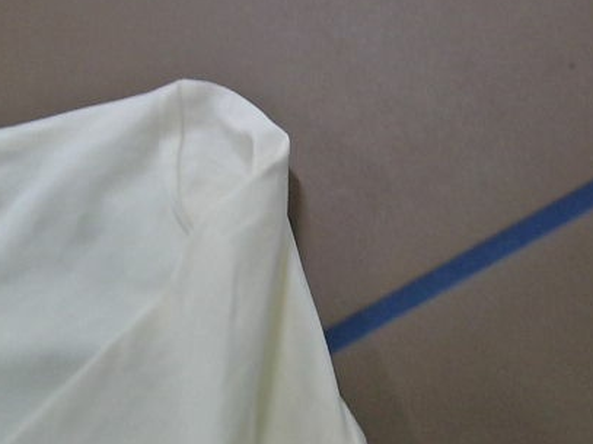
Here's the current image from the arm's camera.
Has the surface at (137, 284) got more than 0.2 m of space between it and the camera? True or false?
true

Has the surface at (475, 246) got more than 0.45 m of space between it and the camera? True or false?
false

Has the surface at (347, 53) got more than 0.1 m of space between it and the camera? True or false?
true

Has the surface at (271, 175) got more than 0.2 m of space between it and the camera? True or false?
true

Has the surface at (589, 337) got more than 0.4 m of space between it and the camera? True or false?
false

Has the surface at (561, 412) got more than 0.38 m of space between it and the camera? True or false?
false

